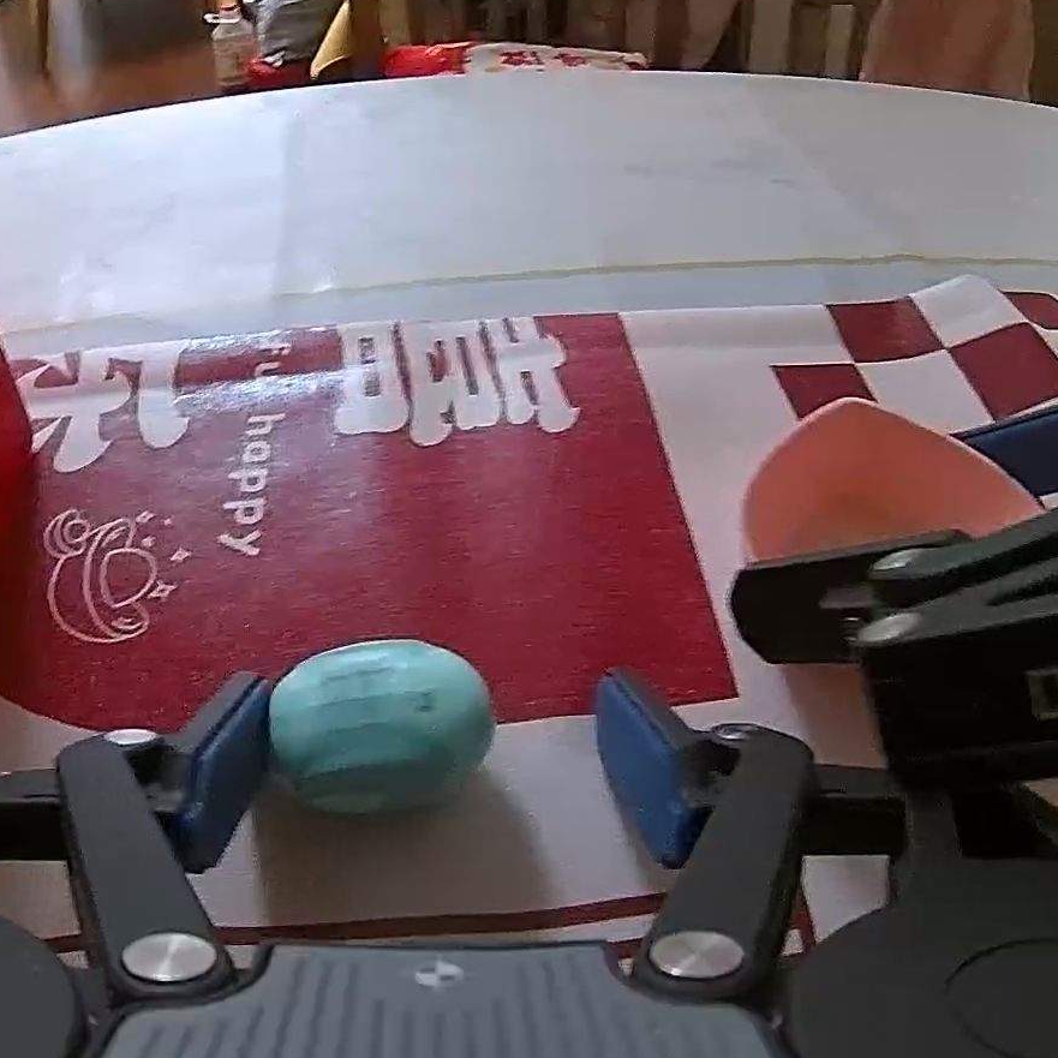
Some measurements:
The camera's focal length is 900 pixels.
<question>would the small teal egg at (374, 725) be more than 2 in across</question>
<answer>no</answer>
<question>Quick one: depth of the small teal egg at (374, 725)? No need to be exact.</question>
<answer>I'd say 6 in.</answer>
